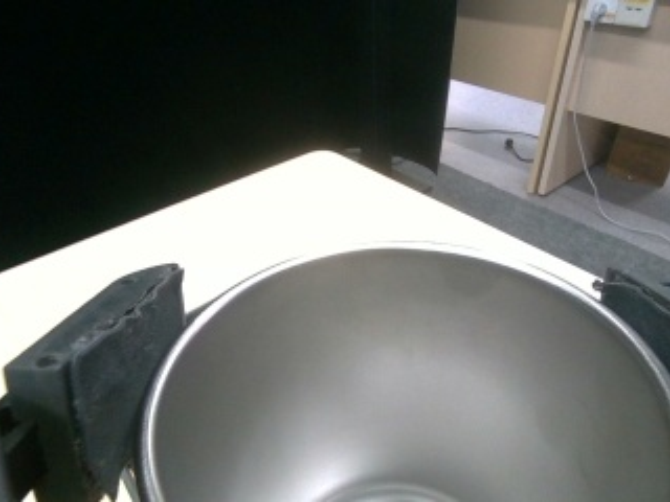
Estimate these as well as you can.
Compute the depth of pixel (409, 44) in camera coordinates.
1274 millimeters

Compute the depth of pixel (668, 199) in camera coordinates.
1622 millimeters

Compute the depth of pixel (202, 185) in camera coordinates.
1080 millimeters

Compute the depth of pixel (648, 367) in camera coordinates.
72 millimeters

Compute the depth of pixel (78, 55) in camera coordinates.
802 millimeters

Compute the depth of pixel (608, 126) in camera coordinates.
1645 millimeters

